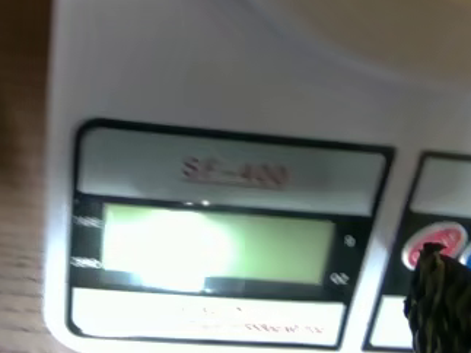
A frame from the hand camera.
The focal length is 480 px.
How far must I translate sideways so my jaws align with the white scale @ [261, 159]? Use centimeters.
Right: 1.3 cm.
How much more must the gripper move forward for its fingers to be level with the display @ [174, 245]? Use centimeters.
1.1 cm.
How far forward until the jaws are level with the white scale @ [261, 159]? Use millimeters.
15 mm.
